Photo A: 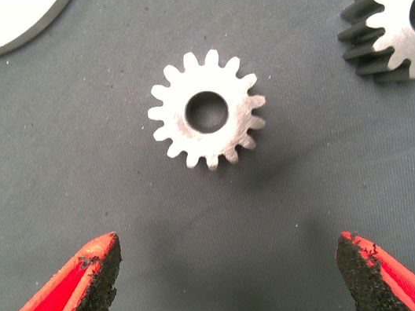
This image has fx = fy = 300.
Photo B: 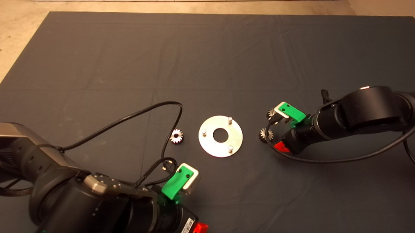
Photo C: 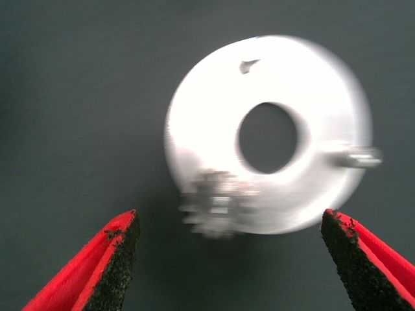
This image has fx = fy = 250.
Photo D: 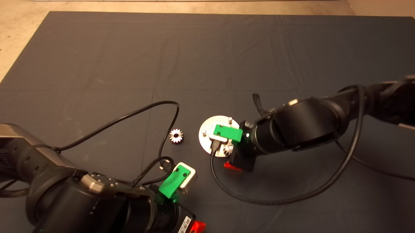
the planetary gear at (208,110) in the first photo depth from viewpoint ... 133 millimeters
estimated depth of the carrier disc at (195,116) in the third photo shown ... 165 millimeters
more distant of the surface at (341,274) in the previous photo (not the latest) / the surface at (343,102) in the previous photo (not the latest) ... the surface at (343,102) in the previous photo (not the latest)
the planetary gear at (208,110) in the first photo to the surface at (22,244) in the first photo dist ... 113 millimeters
